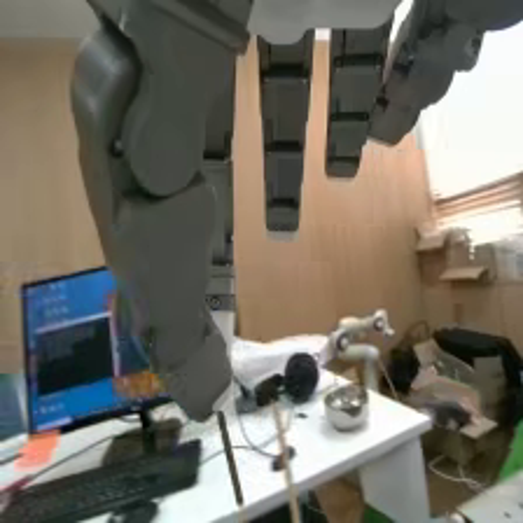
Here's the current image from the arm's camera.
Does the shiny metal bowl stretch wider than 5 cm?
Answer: yes
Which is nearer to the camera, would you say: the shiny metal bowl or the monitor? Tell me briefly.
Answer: The shiny metal bowl.
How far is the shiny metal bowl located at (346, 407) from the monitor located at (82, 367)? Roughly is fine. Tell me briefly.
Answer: Around 71 cm.
